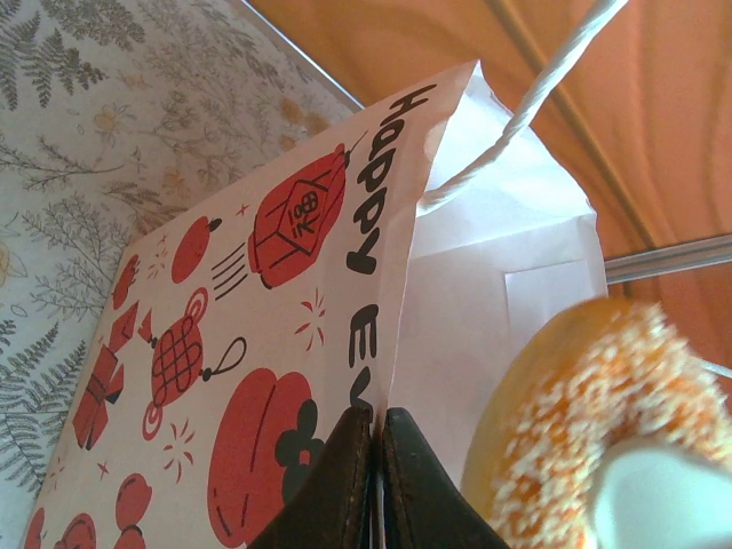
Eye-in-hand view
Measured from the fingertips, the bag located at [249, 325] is 71 mm away.
